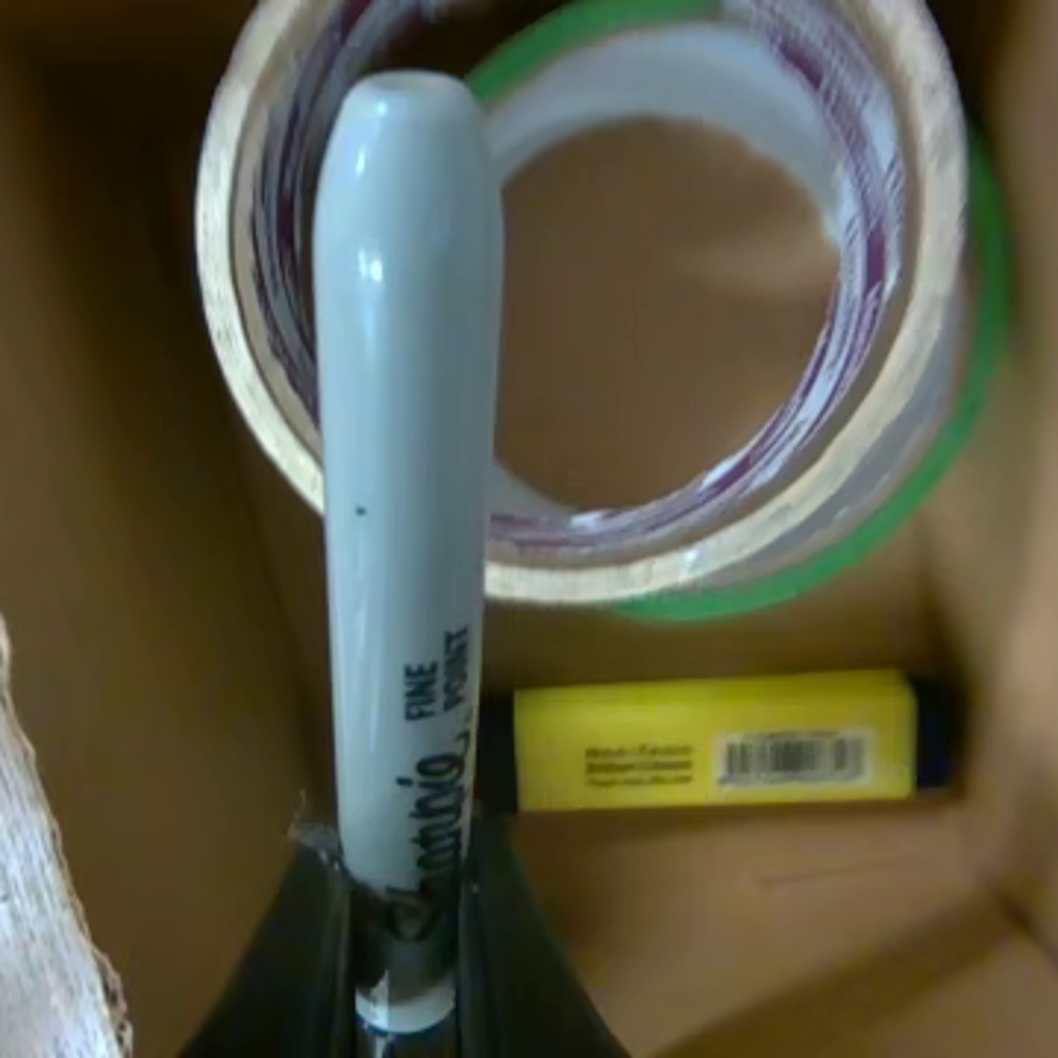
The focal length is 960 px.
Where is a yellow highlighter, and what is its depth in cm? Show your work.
Location: (836, 736)
Edges: (715, 679), (720, 802)
Span in the image = sqrt((720 - 715)^2 + (802 - 679)^2) = 123 px
True span ≈ 2.4 cm
Distance = focal length * true span / span in the image = 960 * 2.4 / 123 = 18.7 cm
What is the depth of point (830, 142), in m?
0.123
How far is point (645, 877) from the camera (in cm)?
20.7
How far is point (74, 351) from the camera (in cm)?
13.9
